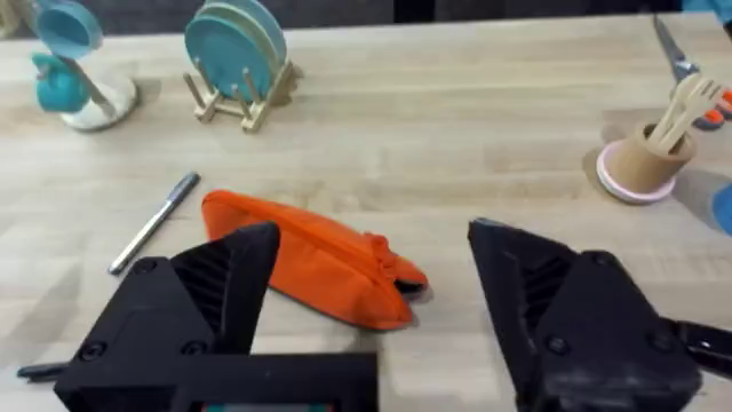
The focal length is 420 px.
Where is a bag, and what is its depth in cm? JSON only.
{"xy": [315, 266], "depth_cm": 36.8}
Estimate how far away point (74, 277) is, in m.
0.45
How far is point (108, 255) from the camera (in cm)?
46.2
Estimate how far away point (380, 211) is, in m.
0.47
